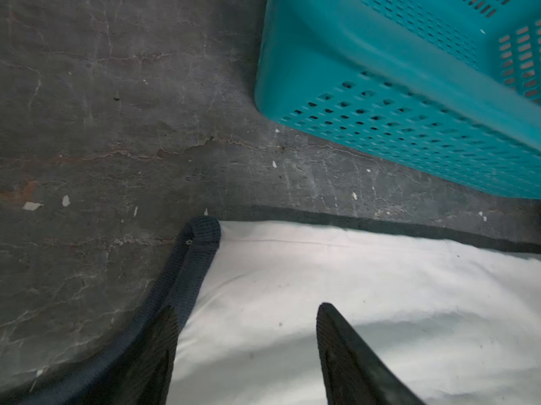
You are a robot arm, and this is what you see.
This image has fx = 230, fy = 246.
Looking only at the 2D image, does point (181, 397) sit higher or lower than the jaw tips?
lower

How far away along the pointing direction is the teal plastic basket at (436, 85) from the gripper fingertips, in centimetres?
3.6 cm

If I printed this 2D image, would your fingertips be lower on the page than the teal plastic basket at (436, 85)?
yes

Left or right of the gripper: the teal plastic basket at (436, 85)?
right

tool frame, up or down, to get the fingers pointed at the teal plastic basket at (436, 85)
up

